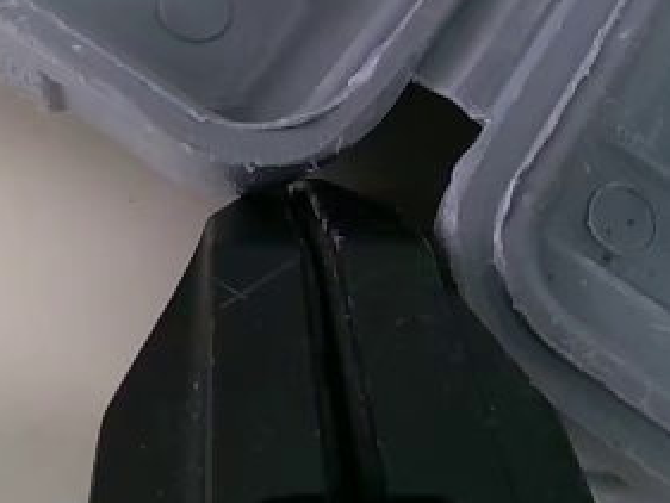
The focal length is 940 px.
Operator: So how far away from us is the spot at pixel (39, 449) in this picture, in millimetres? Say it as you would aloud.
Robot: ninety-one millimetres
Operator: the depth at the spot at pixel (466, 218), in millimetres? Say it as you would aloud.
Robot: eighty-one millimetres
Operator: Looking at this photo, is the spot at pixel (346, 370) or the spot at pixel (597, 25) farther from where the picture was taken?
Robot: the spot at pixel (597, 25)
